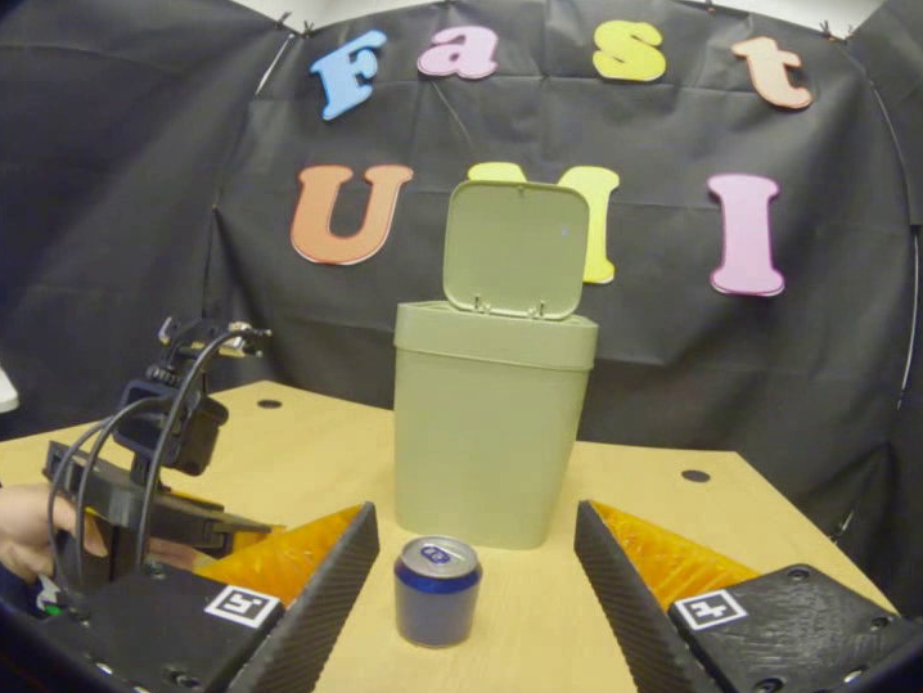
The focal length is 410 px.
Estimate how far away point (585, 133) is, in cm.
84.6
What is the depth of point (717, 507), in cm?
49.9
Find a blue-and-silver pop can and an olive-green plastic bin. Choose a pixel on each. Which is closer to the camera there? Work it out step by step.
Blue-and-silver pop can: at (436, 566), depth ≈ 24.4 cm
Olive-green plastic bin: at (494, 345), depth ≈ 37.9 cm
Compare the depths: 24.4 < 37.9
Closer to the camera: blue-and-silver pop can
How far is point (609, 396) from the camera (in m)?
0.828
